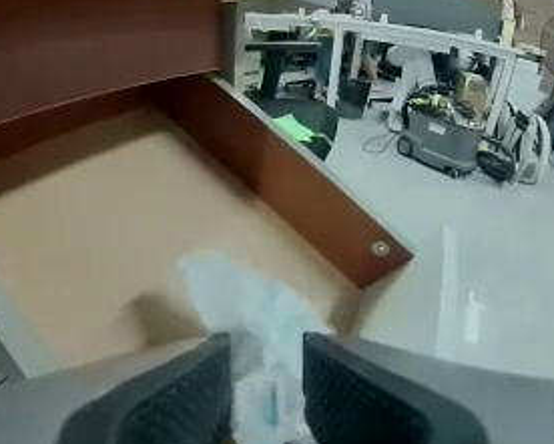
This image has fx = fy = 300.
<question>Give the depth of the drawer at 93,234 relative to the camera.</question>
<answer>0.151 m.</answer>
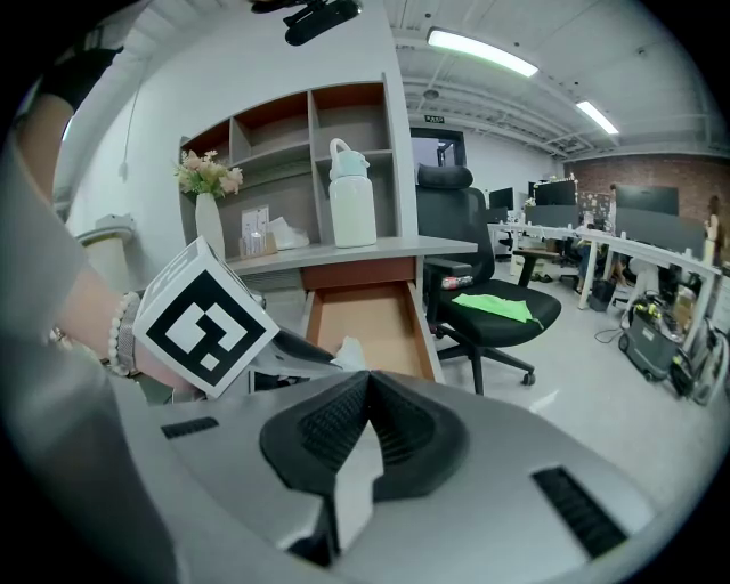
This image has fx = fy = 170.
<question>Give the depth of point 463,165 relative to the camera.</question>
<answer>2.839 m.</answer>
